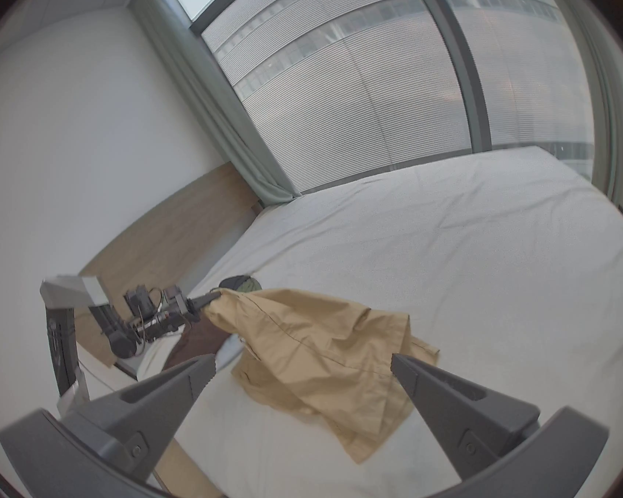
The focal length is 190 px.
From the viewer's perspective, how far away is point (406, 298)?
394 millimetres

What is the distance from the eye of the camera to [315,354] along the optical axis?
1.029ft

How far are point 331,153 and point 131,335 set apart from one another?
4.479 feet

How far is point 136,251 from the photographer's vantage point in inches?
29.15

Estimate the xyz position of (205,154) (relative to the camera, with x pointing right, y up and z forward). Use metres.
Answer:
(-0.767, 0.706, 1.206)

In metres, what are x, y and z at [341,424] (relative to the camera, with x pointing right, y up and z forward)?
(0.056, -0.298, 0.247)

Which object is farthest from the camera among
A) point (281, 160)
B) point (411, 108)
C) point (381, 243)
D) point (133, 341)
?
point (281, 160)

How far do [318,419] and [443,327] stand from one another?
289mm

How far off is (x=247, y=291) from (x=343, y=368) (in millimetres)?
455

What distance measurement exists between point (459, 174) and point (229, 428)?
1.20 m

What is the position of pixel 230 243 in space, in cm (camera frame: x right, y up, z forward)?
(-56.1, 4.4, 125.4)

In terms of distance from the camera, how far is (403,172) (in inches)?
38.64

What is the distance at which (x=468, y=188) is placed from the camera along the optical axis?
60.3cm

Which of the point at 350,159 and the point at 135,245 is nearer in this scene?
the point at 135,245

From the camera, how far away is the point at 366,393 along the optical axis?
0.810 feet

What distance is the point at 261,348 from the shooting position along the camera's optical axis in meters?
0.33

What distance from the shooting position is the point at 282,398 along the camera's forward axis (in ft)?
1.05

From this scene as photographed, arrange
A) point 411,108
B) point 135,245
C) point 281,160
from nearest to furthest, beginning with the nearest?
1. point 135,245
2. point 411,108
3. point 281,160

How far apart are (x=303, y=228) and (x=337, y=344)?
0.66 meters

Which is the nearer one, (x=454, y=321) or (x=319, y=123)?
(x=454, y=321)

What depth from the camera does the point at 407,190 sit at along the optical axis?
2.604 ft

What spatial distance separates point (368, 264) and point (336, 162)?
967 millimetres

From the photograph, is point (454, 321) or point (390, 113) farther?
point (390, 113)
